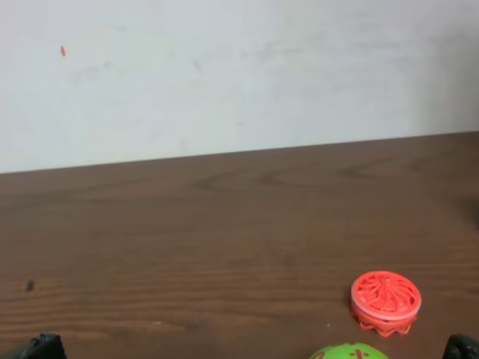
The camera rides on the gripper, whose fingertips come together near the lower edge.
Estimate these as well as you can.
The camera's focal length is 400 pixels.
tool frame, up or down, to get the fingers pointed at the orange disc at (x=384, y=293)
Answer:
down
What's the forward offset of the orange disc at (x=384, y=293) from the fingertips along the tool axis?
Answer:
18 centimetres
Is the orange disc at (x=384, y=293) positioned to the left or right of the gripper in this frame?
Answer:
right
